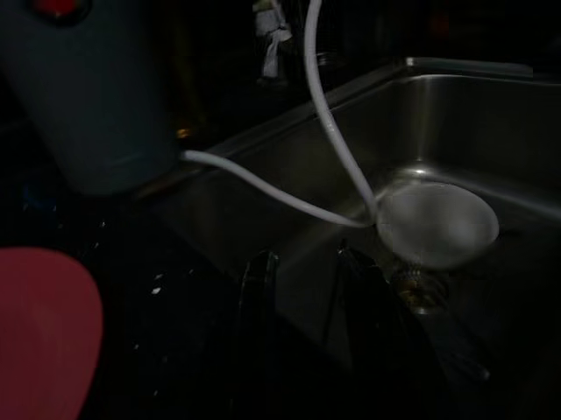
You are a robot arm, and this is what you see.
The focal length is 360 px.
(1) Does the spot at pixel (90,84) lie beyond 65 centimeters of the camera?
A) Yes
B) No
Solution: B
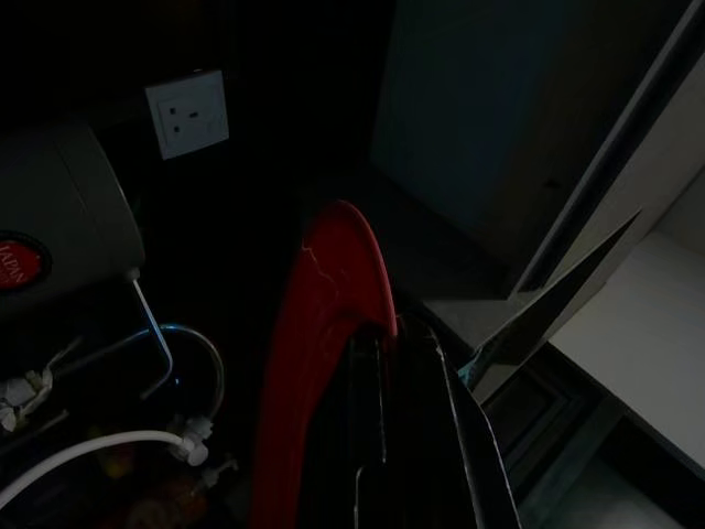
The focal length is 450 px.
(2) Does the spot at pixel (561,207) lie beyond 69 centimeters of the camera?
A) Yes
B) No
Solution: B
